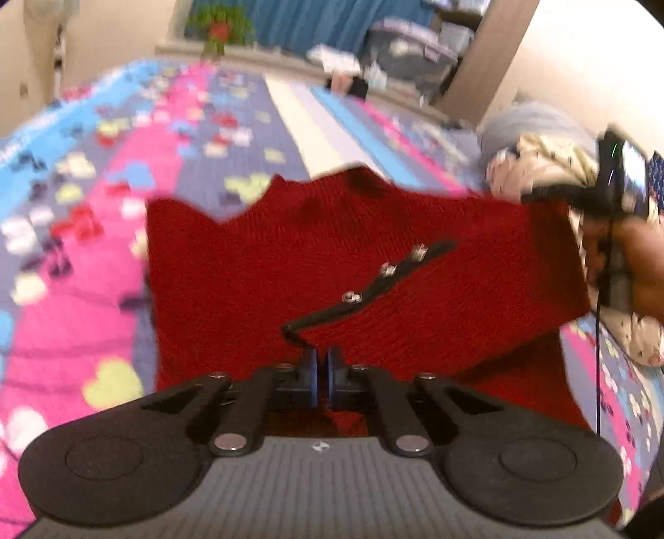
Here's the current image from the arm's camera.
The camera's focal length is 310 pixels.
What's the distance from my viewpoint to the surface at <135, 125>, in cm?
Roughly 44.8cm from the viewpoint.

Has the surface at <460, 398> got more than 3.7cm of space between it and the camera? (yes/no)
yes

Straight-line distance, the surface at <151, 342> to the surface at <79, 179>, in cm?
Best guess: 27.9cm.

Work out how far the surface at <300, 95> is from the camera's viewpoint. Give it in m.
It's about 0.965m away.

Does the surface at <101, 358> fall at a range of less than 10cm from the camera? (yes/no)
no

